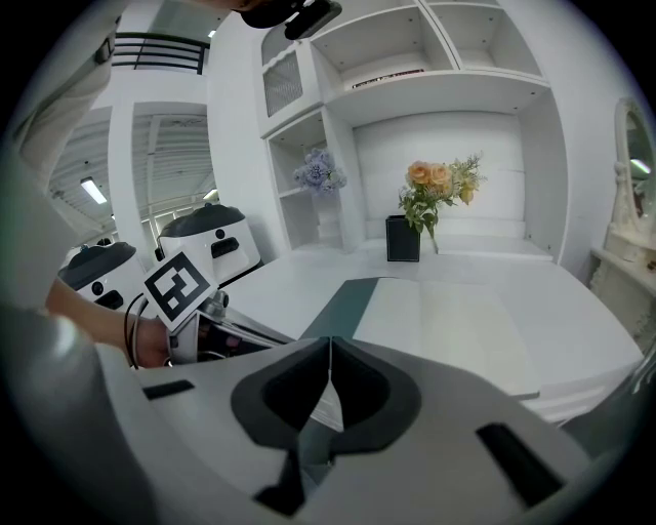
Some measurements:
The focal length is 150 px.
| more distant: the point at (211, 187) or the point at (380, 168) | The point at (211, 187) |
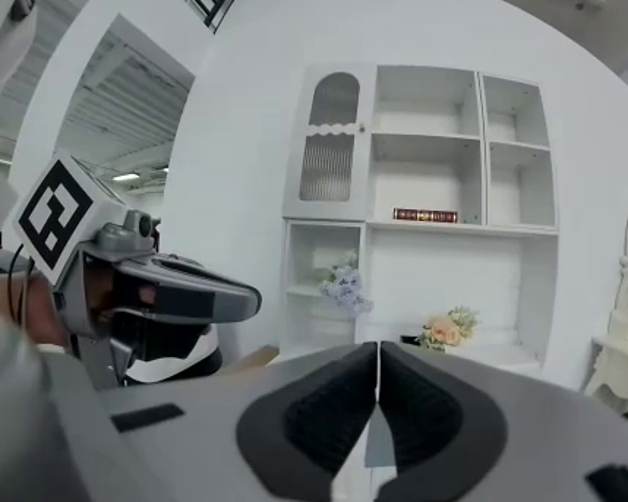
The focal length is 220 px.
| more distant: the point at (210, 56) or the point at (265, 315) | The point at (210, 56) |
